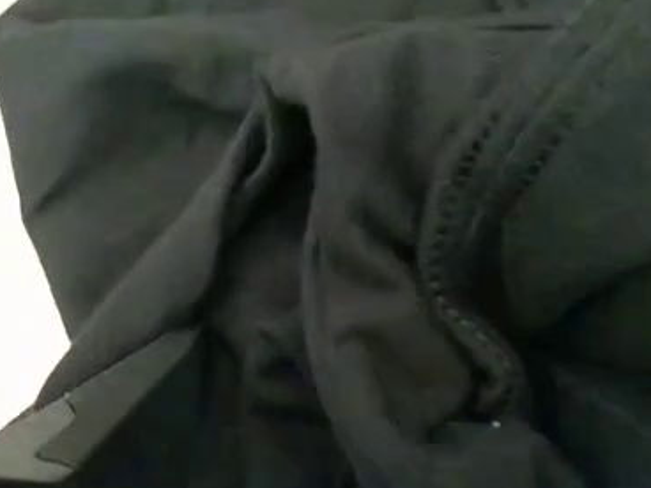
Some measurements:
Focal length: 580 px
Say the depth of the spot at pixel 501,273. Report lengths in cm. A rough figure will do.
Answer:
9 cm
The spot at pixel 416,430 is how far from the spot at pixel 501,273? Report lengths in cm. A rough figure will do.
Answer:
3 cm
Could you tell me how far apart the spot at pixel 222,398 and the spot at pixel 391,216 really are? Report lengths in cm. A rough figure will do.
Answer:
4 cm
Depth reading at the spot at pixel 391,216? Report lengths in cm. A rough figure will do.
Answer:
9 cm
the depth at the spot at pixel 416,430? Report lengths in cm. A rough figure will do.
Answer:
8 cm
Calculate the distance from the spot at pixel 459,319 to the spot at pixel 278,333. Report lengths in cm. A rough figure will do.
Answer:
3 cm
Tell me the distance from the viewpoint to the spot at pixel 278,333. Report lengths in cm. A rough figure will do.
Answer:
10 cm
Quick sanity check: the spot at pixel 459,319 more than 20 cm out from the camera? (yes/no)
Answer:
No
